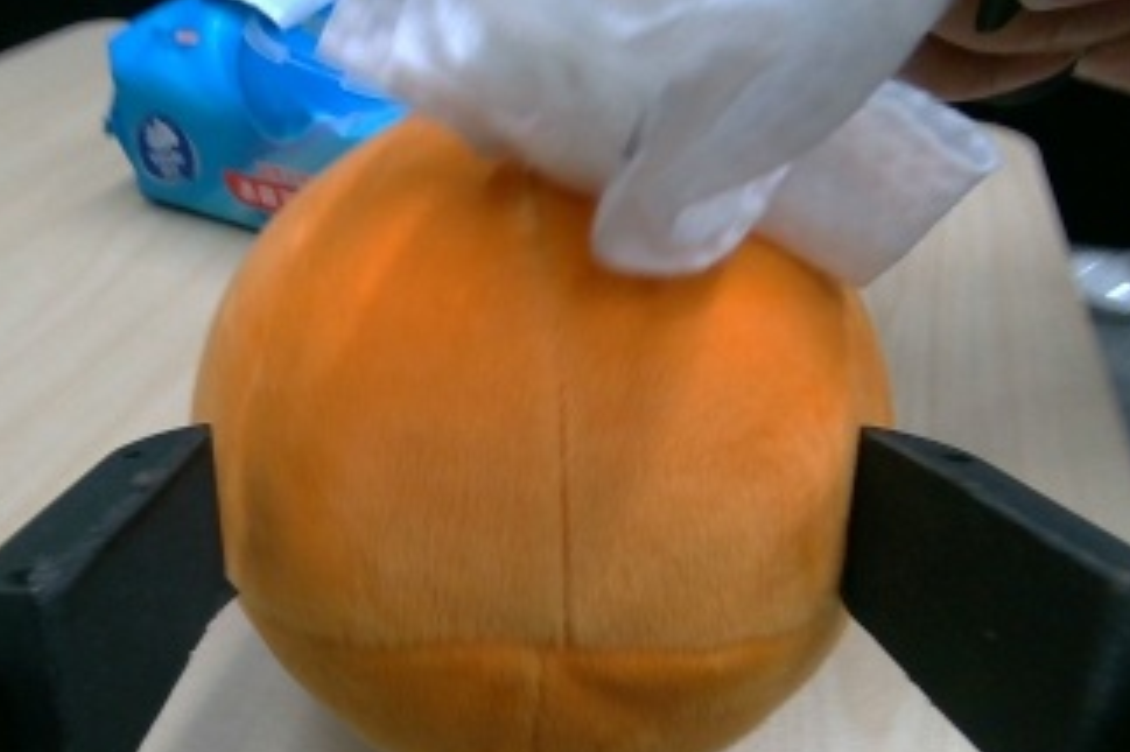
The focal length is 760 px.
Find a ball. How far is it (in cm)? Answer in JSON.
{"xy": [523, 484], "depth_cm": 7.9}
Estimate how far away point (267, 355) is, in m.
0.088
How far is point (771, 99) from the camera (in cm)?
7.1
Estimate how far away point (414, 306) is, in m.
0.082
